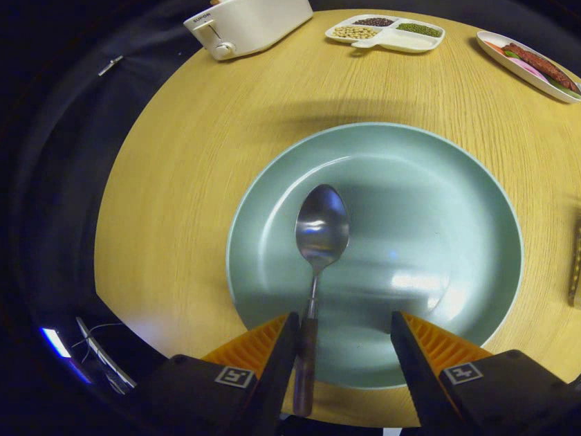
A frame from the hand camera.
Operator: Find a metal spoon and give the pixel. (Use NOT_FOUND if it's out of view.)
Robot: [320, 231]
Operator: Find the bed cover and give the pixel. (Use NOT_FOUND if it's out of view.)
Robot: NOT_FOUND
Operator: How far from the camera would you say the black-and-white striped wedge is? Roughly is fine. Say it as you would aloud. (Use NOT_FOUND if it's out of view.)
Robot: NOT_FOUND
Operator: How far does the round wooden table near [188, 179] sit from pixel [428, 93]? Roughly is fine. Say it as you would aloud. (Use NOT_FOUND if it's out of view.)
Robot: Two hundred seventy-five millimetres
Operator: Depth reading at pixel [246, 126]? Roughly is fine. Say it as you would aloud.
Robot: Two hundred twenty-seven millimetres
